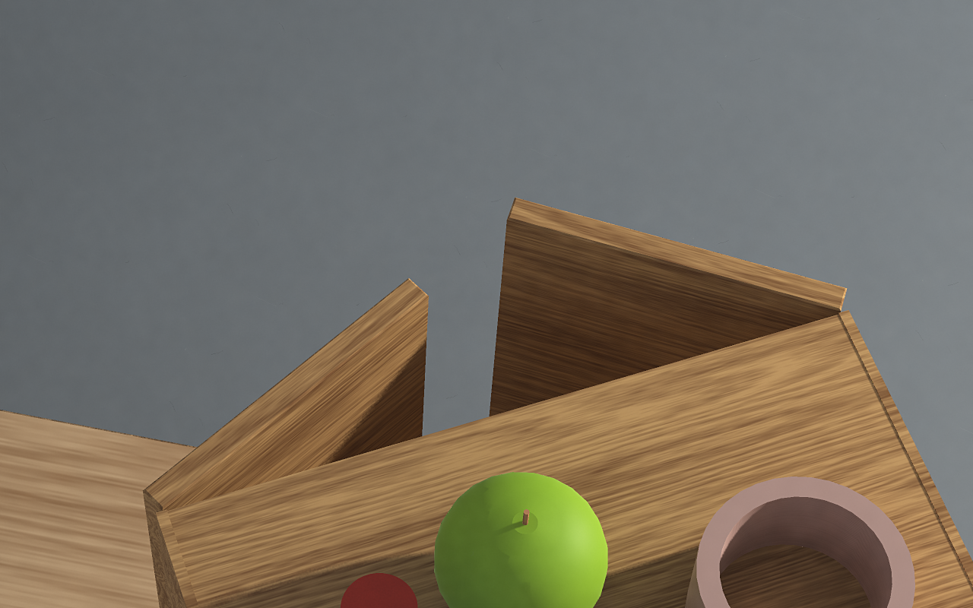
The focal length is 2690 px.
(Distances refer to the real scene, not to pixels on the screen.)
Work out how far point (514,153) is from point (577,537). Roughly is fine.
approx. 5ft
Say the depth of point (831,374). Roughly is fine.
approx. 4ft
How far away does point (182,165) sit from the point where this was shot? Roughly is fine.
approx. 9ft
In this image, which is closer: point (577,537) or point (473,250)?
point (577,537)
